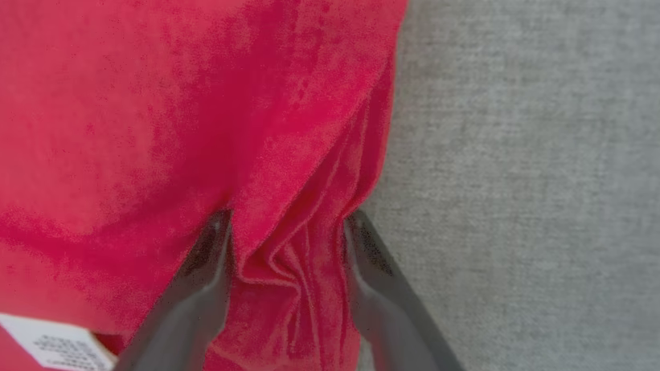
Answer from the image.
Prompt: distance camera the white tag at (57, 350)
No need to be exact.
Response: About 9 cm.

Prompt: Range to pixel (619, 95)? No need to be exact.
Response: Maybe 8 cm.

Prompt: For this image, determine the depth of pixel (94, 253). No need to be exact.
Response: Its depth is about 9 cm.

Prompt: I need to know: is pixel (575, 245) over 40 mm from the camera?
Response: yes

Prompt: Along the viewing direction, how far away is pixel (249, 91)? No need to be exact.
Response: Looks like 8 cm.

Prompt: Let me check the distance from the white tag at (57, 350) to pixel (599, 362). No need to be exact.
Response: 13 cm or so.

